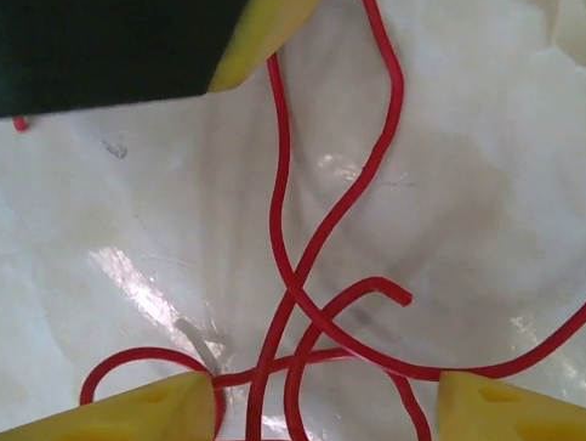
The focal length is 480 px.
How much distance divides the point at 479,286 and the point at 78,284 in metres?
0.103

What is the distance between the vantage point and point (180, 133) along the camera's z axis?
12.3 centimetres

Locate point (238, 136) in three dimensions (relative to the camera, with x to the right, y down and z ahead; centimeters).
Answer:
(-1.3, -2.1, 12.0)

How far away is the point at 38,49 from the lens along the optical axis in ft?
0.167

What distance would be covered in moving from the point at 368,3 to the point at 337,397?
9.6 cm

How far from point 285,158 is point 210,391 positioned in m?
0.055

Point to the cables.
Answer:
(299, 309)

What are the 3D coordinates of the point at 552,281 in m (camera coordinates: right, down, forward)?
(0.060, 0.014, 0.106)

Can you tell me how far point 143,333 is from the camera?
127mm

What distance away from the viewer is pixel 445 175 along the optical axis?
0.362 feet

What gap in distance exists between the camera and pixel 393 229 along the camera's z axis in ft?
0.371

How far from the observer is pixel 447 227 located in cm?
11.1

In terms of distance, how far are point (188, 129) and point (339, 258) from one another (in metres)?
0.050

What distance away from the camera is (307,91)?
0.116 metres

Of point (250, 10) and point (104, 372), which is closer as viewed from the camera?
point (250, 10)

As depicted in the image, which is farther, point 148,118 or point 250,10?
point 148,118

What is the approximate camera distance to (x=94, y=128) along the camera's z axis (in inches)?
5.05
